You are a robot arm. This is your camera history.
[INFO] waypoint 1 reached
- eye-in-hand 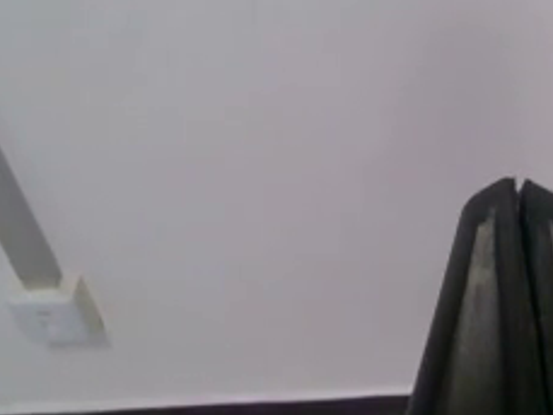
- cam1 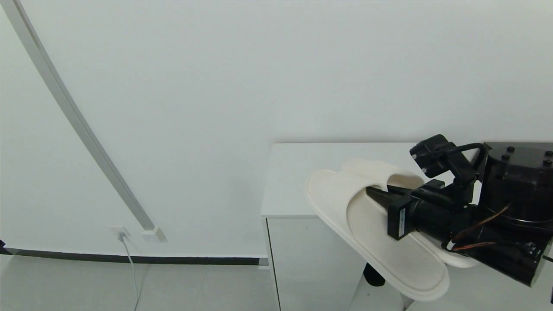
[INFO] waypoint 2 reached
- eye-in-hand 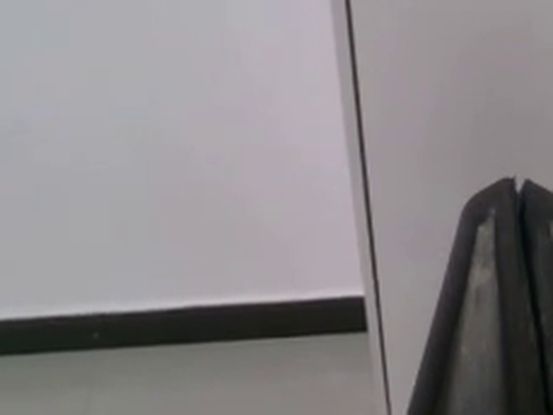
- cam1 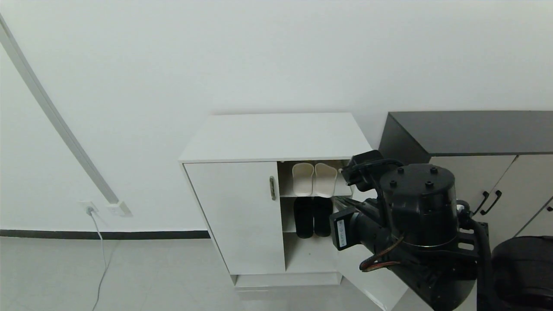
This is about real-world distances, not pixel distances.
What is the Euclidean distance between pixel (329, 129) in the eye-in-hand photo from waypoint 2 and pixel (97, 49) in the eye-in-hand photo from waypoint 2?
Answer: About 23.8 cm, straight-line.
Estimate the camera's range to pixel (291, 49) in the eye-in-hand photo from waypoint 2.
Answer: 80.6 cm or so.
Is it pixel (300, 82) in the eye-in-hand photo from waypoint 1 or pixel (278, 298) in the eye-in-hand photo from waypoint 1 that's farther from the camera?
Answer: Looks like pixel (278, 298) in the eye-in-hand photo from waypoint 1.
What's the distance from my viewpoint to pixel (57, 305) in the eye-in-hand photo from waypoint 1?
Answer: Close to 84.4 cm.
